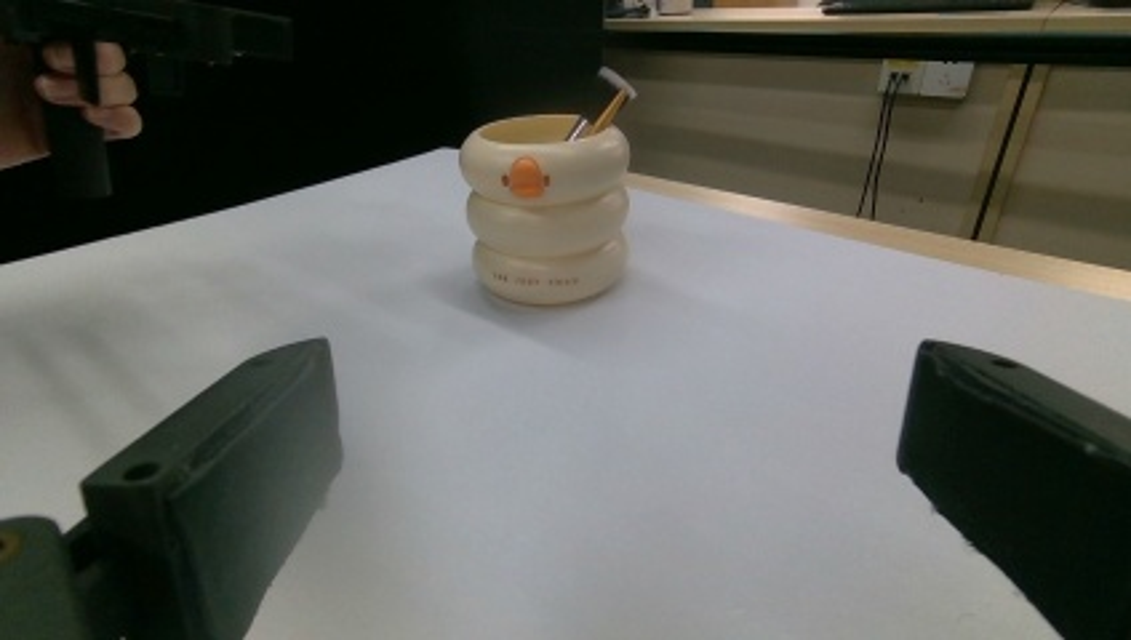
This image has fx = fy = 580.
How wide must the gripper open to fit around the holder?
~0.094 meters
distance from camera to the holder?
~0.325 meters
